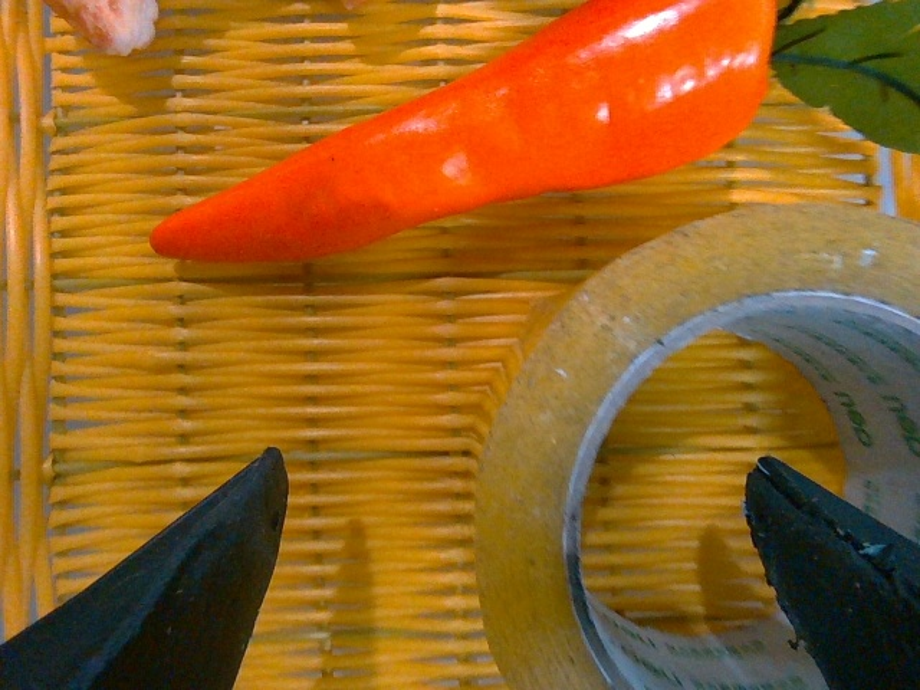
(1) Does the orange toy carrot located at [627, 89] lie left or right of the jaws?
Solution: right
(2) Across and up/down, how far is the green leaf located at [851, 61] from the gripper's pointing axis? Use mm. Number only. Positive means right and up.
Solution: [+72, +63]
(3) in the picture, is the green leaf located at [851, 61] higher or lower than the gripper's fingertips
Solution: higher
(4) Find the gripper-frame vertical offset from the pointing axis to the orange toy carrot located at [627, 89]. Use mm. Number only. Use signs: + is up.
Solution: +58
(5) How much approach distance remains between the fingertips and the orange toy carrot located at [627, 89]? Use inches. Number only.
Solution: 1.8
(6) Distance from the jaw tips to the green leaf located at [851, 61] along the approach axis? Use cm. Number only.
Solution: 5.5
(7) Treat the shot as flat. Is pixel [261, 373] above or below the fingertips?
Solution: above
